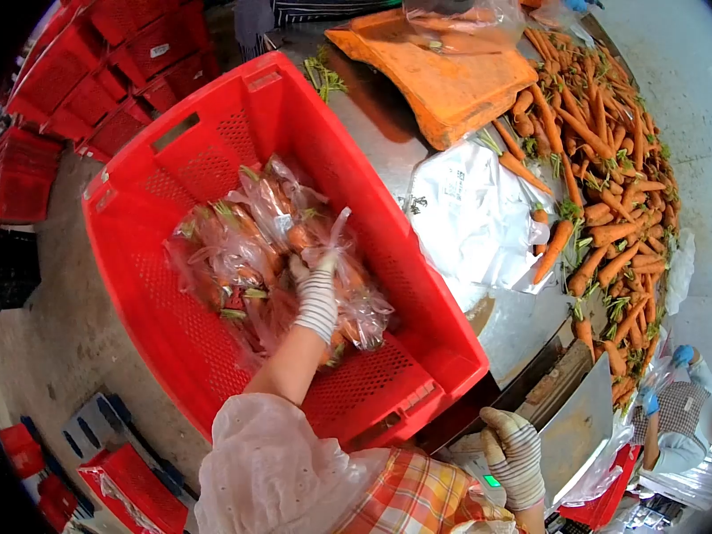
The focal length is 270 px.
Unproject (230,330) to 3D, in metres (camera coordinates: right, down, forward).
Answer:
(-0.296, 0.148, 0.580)

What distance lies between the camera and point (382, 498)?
15.9cm

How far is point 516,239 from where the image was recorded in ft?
1.32

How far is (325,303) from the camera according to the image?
0.40 meters

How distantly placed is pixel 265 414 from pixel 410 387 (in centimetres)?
23.8

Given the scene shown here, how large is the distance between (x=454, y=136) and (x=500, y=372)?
1.327 ft

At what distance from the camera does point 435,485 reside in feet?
0.63

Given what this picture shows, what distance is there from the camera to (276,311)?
0.56 m

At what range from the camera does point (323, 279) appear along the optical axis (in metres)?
0.41

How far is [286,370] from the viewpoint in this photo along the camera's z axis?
0.33m

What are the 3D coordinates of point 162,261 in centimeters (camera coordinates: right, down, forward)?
(-38.9, -0.9, 44.4)

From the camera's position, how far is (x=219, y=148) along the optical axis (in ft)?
1.52

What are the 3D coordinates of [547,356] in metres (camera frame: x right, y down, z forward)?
(0.388, 0.187, 0.437)

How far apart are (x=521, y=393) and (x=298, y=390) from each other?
1.388 ft

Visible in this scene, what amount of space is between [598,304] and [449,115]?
585 millimetres

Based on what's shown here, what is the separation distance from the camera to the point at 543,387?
35.5cm
